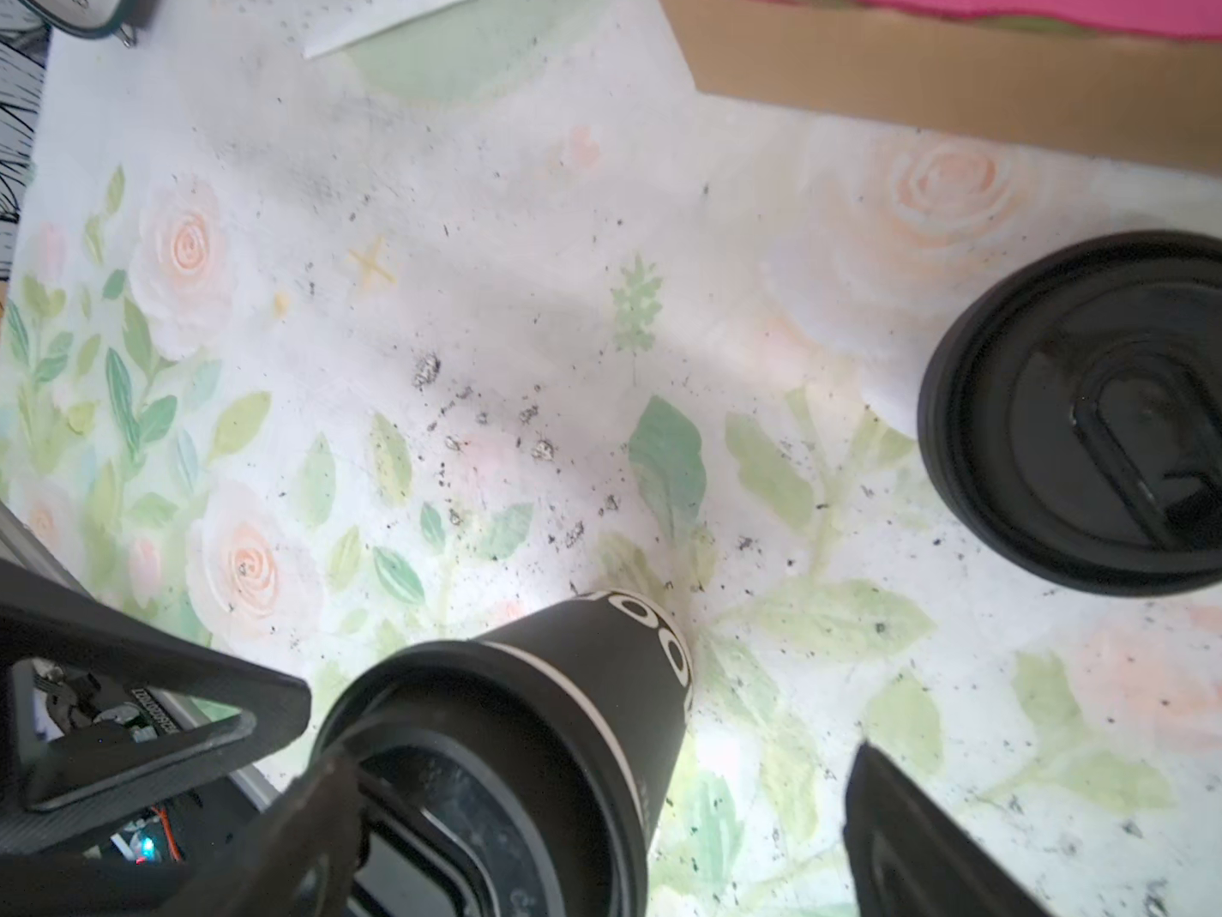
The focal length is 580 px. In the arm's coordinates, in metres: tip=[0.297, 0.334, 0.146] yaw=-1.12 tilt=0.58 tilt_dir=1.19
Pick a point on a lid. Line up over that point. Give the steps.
Lid: at (1140, 386)
Going straight down, the gripper lands at: (748, 571)
Offset right in the picture ~ 0.101 m
Offset up in the picture ~ 0.062 m
Picture right, in the arm's axes = (cos(yaw), sin(yaw)) = (cos(-1.12), sin(-1.12)) = (0.436, -0.900)
Picture up, in the arm's axes = (-sin(yaw), cos(yaw)) = (0.900, 0.436)
Move = offset right * picture right + offset up * picture up = 0.101 * (0.436, -0.900) + 0.062 * (0.900, 0.436) = (0.100, -0.064) m
Target = tip + move = (0.297, 0.334) + (0.100, -0.064) = (0.397, 0.270) m
Length of the move = sqrt(0.100**2 + (-0.064)**2) = 0.119 m
Lined up before moving (within 0.02 m)? 0.119 >= 0.02, so no
